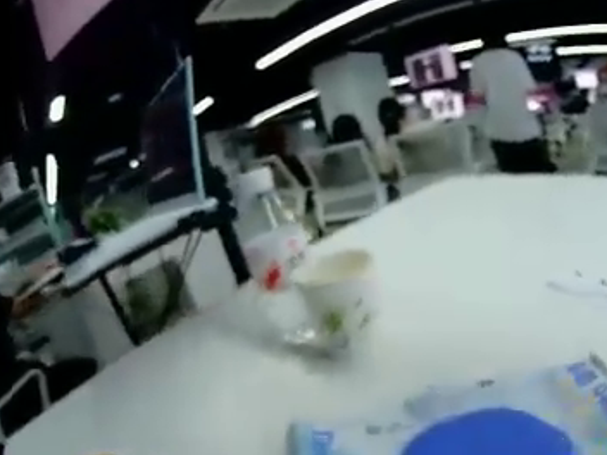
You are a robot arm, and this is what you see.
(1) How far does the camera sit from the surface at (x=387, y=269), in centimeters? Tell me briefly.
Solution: Measured from the camera, the surface at (x=387, y=269) is 48.4 cm away.
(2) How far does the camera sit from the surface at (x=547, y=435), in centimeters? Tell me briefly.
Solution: Measured from the camera, the surface at (x=547, y=435) is 14.6 cm away.
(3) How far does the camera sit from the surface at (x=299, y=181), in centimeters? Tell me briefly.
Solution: Measured from the camera, the surface at (x=299, y=181) is 271.7 cm away.
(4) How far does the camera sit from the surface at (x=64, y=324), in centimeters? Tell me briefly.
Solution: Measured from the camera, the surface at (x=64, y=324) is 139.3 cm away.
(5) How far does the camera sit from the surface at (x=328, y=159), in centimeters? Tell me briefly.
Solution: Measured from the camera, the surface at (x=328, y=159) is 230.9 cm away.
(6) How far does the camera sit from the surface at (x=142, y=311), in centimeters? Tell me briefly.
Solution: Measured from the camera, the surface at (x=142, y=311) is 172.2 cm away.
